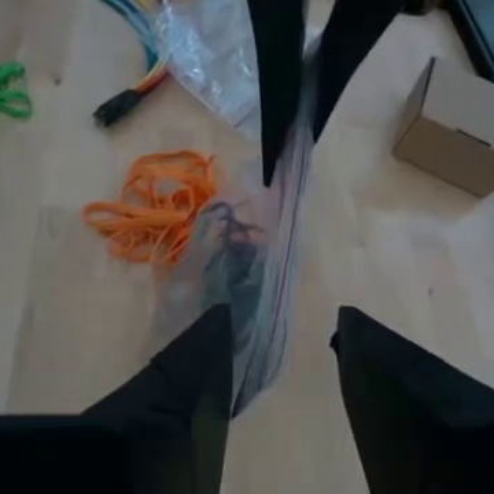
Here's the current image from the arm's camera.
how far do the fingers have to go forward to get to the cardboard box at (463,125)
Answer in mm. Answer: 320 mm
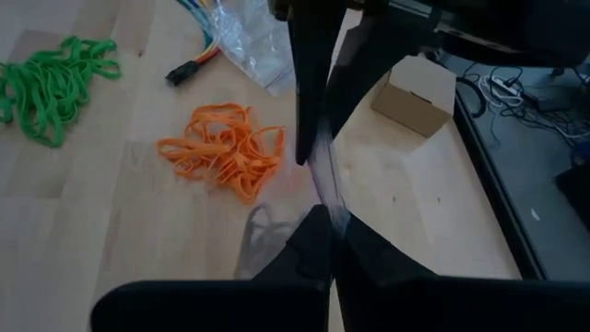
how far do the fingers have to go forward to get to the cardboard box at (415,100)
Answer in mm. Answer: 322 mm
